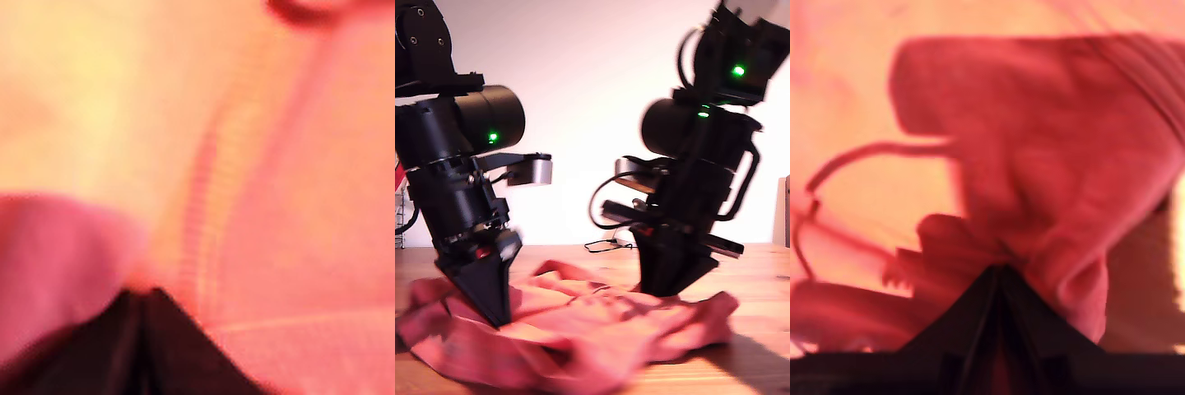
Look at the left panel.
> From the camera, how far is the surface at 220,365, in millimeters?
Approximately 105 mm.
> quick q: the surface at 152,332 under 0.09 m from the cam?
no
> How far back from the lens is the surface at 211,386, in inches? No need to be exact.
It's about 4 in away.
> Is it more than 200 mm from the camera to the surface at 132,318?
no
